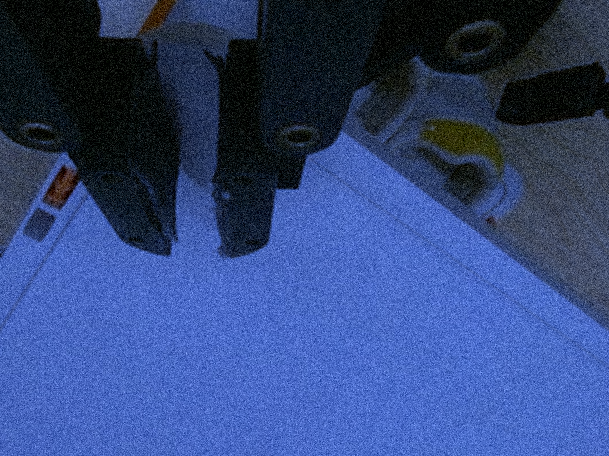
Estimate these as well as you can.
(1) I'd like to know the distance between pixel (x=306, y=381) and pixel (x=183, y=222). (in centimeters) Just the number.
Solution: 8
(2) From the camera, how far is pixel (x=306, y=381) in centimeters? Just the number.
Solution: 16
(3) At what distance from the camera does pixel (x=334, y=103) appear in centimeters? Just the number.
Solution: 6
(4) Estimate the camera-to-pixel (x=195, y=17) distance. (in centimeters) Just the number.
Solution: 24
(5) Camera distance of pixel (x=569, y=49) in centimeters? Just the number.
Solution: 28
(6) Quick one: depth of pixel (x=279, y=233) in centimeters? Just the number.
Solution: 11
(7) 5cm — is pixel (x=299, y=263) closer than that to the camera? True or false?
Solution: false
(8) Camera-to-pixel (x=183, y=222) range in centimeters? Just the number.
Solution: 10
